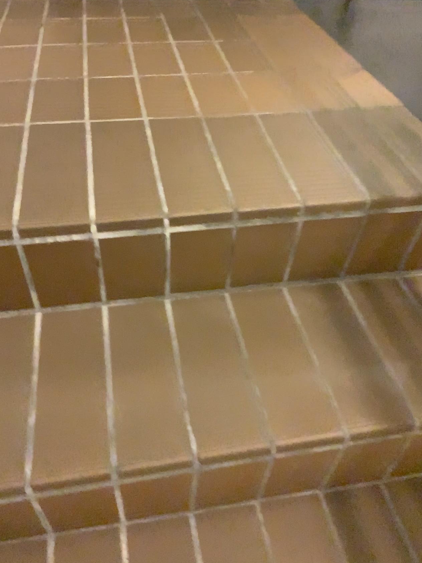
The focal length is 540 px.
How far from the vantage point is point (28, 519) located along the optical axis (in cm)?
77

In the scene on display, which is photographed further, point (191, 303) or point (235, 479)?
point (191, 303)

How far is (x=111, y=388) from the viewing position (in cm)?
77

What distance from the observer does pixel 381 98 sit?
1.08 meters

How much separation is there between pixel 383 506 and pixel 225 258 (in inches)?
18.2

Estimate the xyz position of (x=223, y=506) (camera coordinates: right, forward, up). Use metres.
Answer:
(0.02, 0.84, -0.35)

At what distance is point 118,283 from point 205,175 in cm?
22

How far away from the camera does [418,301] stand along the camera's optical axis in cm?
93

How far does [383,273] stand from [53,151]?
611mm

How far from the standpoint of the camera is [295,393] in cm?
78

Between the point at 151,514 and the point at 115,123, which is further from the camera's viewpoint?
the point at 115,123

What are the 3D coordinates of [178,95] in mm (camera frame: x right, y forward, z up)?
(-66, 1066, 374)

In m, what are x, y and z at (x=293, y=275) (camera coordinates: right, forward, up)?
(0.14, 0.94, 0.01)

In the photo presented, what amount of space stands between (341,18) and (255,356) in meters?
1.11

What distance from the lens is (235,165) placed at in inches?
34.2

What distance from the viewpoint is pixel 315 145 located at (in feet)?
3.04

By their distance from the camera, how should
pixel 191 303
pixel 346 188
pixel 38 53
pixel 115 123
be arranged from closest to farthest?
pixel 346 188, pixel 191 303, pixel 115 123, pixel 38 53

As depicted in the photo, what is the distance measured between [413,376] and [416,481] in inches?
8.0

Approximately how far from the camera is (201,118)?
987 mm

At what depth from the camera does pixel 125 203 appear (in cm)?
79

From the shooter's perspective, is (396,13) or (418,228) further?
(396,13)

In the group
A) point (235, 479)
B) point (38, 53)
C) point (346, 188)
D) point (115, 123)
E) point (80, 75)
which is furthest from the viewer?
point (38, 53)

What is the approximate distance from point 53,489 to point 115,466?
0.08 metres
